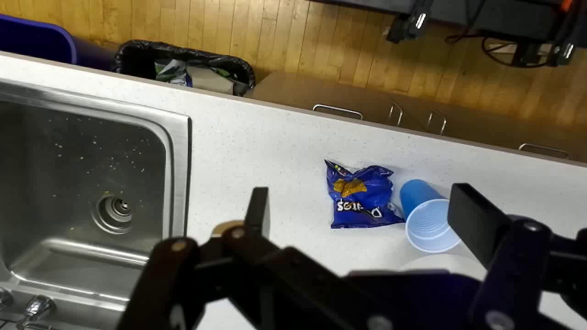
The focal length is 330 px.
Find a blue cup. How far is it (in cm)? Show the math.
Position in the image: (433, 237)
Edges: (415, 179), (438, 252)
Apparent size = √((438 - 415)² + (252 - 179)²) = 77 px
Real size ≈ 13.0 cm
Depth = focal length × real size / apparent size = 330 × 13.0 / 77 = 55.7 cm
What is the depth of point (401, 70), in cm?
135.5
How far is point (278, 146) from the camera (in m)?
0.600
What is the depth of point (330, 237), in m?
0.660
